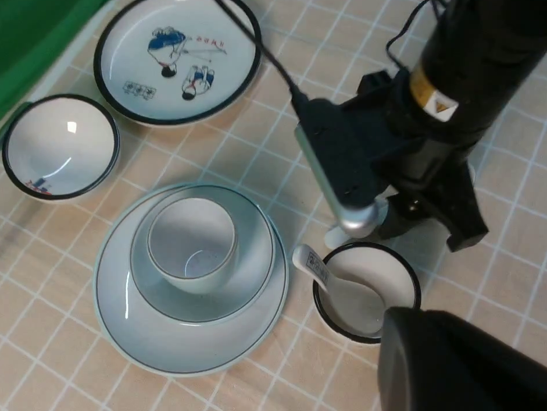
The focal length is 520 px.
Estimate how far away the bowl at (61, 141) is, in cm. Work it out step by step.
Physical size ~ 11.3 cm
Edge pixels: (20, 189), (102, 106)
Size in pixels = sqrt((102 - 20)**2 + (189 - 106)**2) = 117 px
Depth = focal length * physical size / size in pixels = 520 * 11.3 / 117 = 50.2 cm
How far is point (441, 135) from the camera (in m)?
0.317
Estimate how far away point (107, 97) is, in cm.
56.6
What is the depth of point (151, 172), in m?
0.548
